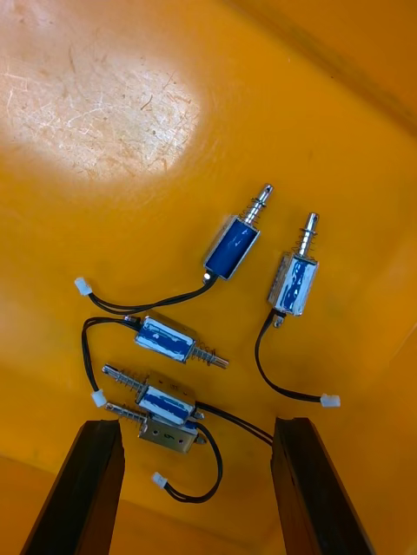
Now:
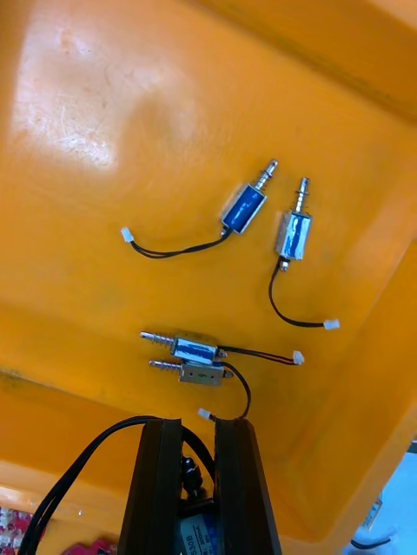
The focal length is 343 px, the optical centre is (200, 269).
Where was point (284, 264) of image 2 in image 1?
[278, 318]
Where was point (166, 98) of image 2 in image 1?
[146, 94]
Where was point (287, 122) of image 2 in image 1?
[299, 142]
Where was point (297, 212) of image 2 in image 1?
[300, 255]
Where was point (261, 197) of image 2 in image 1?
[254, 233]
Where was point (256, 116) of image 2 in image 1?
[260, 130]
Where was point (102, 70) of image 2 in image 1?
[66, 50]
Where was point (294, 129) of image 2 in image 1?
[307, 151]
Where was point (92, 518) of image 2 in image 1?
out of view
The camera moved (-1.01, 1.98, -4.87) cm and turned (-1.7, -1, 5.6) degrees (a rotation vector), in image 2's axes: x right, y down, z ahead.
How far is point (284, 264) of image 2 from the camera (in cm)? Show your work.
In image 1: (278, 318)
Lens distortion: small
Without the rotation = (278, 318) rotated by (1.7, 1, -5.6) degrees = (288, 300)
Shift in y = 300 - 264 = 36 px
Pixels from centre = 300 - 269 = 31 px
Depth = (focal length × move down - pixels from centre × move ahead) / shift = (343 × 1.98 - 31 × (-4.87)) / 36 = (679.14 - (-150.97)) / 36 = 830.11 / 36 = 23.1 cm
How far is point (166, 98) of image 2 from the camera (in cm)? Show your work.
In image 1: (146, 94)
Lens distortion: small
Without the rotation = (146, 94) rotated by (1.7, 1, -5.6) degrees = (134, 87)
Shift in x = 134 - 166 = -32 px
Pixels from centre = 134 - 200 = -66 px
Depth = (focal length × move right - pixels from centre × move ahead) / shift = (343 × (-1.01) - (-66) × (-4.87)) / (-32) = (-346.43 - 321.42) / (-32) = -667.85 / (-32) = 20.9 cm
